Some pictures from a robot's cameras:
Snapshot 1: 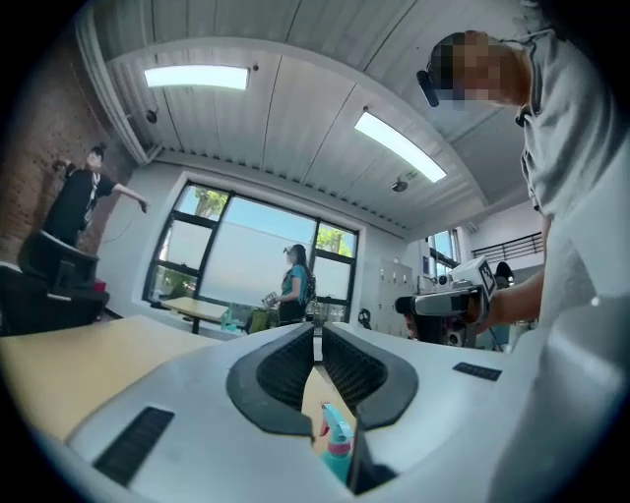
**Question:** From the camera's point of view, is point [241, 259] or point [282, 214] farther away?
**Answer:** I think point [282, 214].

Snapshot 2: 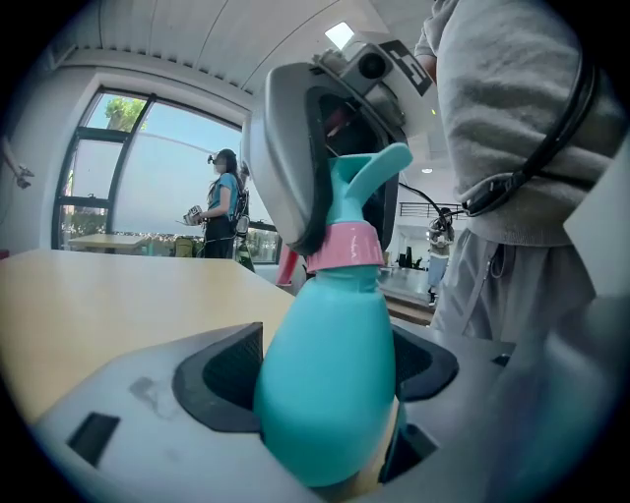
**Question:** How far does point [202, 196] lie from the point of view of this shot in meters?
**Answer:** About 1.72 m.

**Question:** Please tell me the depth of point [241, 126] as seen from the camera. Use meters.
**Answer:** Depth: 1.81 m.

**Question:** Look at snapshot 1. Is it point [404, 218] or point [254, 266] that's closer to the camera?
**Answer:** Point [254, 266], it seems.

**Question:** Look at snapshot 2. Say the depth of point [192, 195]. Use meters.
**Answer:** It's about 1.62 m away.

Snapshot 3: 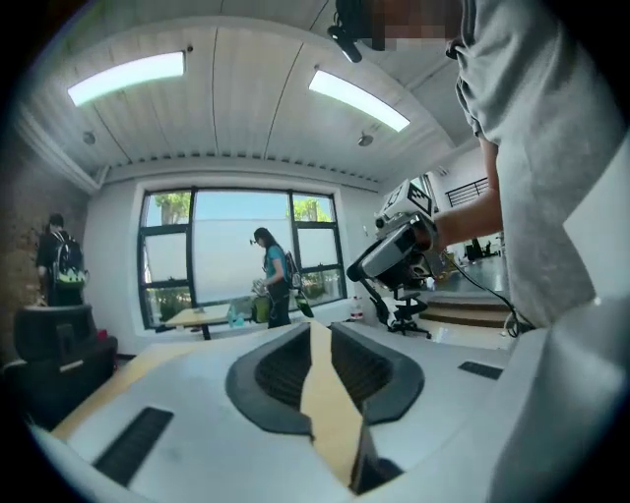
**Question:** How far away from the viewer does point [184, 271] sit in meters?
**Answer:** It's about 1.83 m away.

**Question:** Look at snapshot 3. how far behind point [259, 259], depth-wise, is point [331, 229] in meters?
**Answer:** That's about 0.65 m.

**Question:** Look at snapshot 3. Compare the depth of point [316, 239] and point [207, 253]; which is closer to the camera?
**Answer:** Point [207, 253] sits closer.

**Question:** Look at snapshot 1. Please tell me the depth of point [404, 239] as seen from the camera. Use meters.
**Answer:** It's 3.35 m away.

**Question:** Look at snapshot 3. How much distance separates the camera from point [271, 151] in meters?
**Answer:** 2.01 m, roughly.

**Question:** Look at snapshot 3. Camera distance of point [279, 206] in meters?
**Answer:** 2.63 m from the camera.

